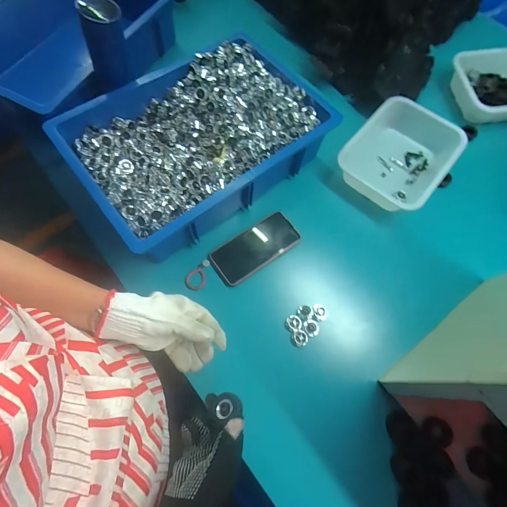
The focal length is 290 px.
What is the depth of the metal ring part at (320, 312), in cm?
51.8
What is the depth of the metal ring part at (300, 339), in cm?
50.2
